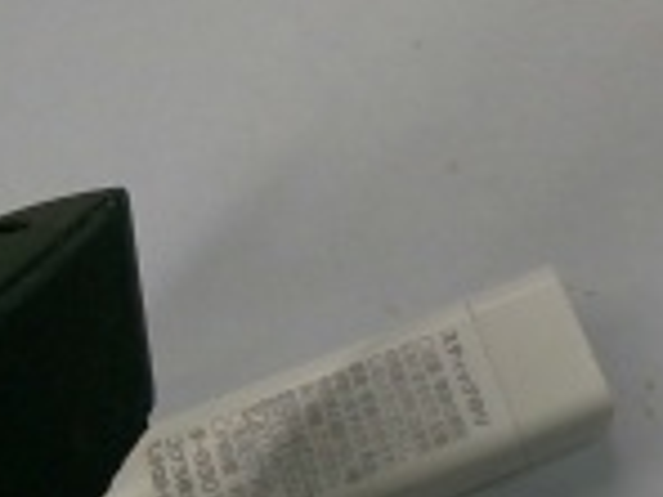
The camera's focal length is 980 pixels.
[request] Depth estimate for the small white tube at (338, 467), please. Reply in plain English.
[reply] 11.6 centimetres or so.
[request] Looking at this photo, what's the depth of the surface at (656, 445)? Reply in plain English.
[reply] Roughly 12.6 centimetres.
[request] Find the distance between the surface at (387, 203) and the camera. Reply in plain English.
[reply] The surface at (387, 203) sits about 14.8 centimetres away.
